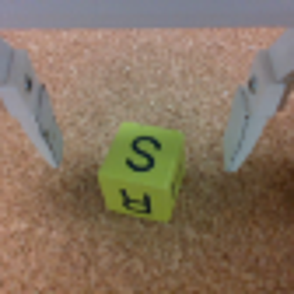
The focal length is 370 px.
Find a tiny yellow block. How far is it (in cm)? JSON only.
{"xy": [141, 173], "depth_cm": 16.8}
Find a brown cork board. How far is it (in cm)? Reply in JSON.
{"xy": [225, 232], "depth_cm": 18.5}
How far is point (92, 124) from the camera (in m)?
0.24
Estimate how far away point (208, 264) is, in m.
0.17
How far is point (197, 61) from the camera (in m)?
0.27
